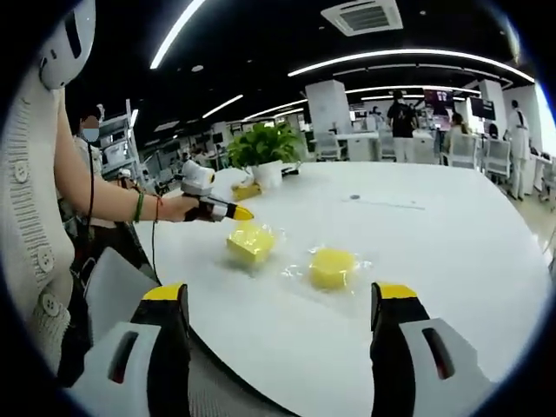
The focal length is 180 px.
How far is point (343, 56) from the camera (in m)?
2.781
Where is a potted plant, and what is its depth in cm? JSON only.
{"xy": [261, 149], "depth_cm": 74.1}
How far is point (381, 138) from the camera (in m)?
2.657
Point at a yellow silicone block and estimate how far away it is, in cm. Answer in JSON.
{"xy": [333, 265], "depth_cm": 28.3}
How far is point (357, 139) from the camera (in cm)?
285.6
